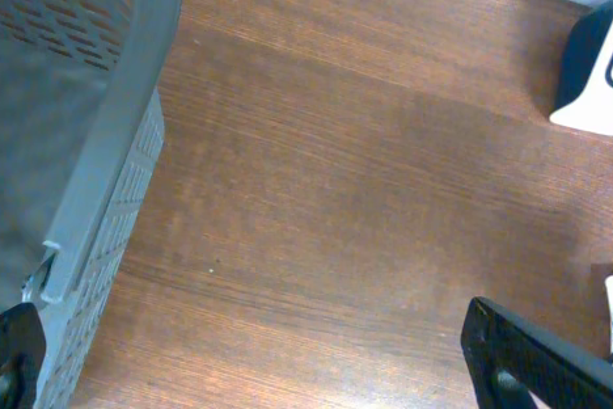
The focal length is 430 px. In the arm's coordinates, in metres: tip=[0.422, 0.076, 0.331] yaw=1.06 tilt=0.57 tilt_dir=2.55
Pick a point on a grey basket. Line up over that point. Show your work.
Grey basket: at (7, 33)
Where the gripper would land: (240, 244)
Offset right in the image ≈ -0.225 m
Offset up in the image ≈ 0.199 m
Image right, in the arm's axes = (cos(yaw), sin(yaw)) = (cos(1.06), sin(1.06)) = (0.489, 0.872)
Image up, in the arm's axes = (-sin(yaw), cos(yaw)) = (-0.872, 0.489)
Move = offset right * image right + offset up * image up = -0.225 * (0.489, 0.872) + 0.199 * (-0.872, 0.489) = (-0.284, -0.099) m
Goal = tip + move = (0.422, 0.076) + (-0.284, -0.099) = (0.138, -0.023) m
Distance to move = sqrt((-0.284)^2 + (-0.099)^2) = 0.301 m
Lined up before moving (within 0.02 m)? 0.301 >= 0.02, so no
